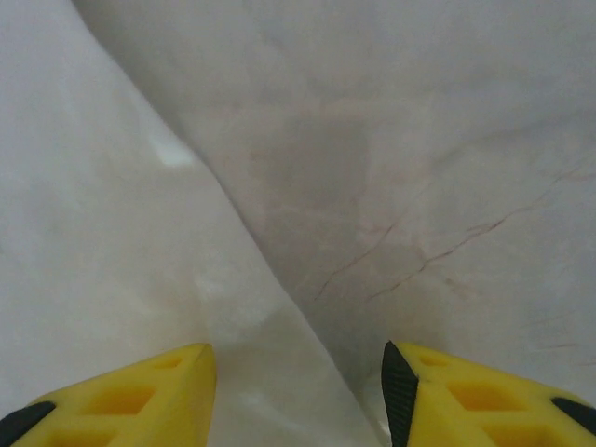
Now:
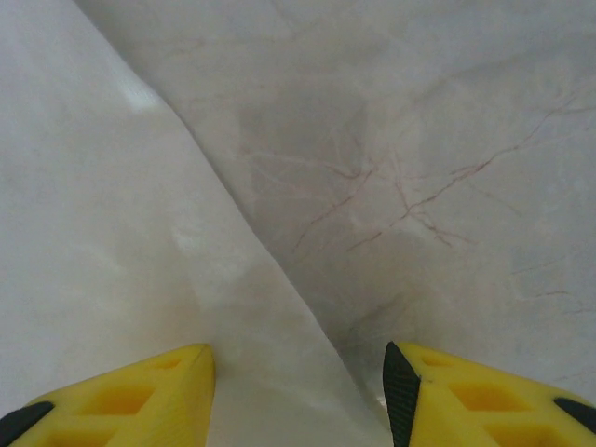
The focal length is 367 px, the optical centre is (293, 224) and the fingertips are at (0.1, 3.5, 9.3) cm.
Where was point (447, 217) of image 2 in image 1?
[462, 271]
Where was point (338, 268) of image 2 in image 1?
[358, 317]
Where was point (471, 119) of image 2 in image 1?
[486, 182]
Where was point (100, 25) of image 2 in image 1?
[146, 90]
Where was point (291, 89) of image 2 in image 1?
[319, 152]
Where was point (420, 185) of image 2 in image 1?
[437, 241]
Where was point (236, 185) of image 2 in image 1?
[263, 236]
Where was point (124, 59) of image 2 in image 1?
[166, 120]
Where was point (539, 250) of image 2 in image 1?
[550, 304]
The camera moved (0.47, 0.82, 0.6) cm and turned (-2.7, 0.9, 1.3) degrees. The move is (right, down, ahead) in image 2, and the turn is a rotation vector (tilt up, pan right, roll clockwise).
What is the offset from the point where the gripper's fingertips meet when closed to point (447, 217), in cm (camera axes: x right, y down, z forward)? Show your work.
In image 1: (462, 271)
Lens distortion: small
With the camera's turn undone = (462, 271) rotated by (2.7, -0.9, -1.3) degrees = (455, 250)
Parallax in y = 250 - 217 = 33 px
Pixels from centre = 250 - 224 = 26 px
Depth = (focal length * move down - pixels from centre * move ahead) / parallax = (367 * 0.82 - 26 * 0.6) / 33 = (300.94 - 15.6) / 33 = 285.34 / 33 = 8.6 cm
Right of the camera = (x - centre x) * depth / focal length = (447 - 293) * 8.6 / 367 = 3.6 cm
Down from the camera = (y - centre y) * depth / focal length = (217 - 224) * 8.6 / 367 = -0.2 cm
From the fingertips = (right, down, depth) - fingertips = (3.6, -0.2, 8.6) - (0.1, 3.5, 9.3) = (3.5, -3.7, -0.7) cm
Would the fingertips close on that exact spot? no
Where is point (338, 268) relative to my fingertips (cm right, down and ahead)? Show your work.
In image 1: (358, 317)
Lens distortion: small
With the camera's turn undone = (358, 317) rotated by (2.7, -0.9, -1.3) degrees = (353, 297)
Parallax in y = 297 - 268 = 29 px
Pixels from centre = 297 - 224 = 73 px
Depth = (focal length * move down - pixels from centre * move ahead) / parallax = (367 * 0.82 - 73 * 0.6) / 29 = (300.94 - 43.8) / 29 = 257.14 / 29 = 8.9 cm
Right of the camera = (x - centre x) * depth / focal length = (338 - 293) * 8.9 / 367 = 1.1 cm
Down from the camera = (y - centre y) * depth / focal length = (268 - 224) * 8.9 / 367 = 1.1 cm
From the fingertips = (right, down, depth) - fingertips = (1.1, 1.1, 8.9) - (0.1, 3.5, 9.3) = (1.0, -2.4, -0.4) cm
Would the fingertips close on that exact spot? no
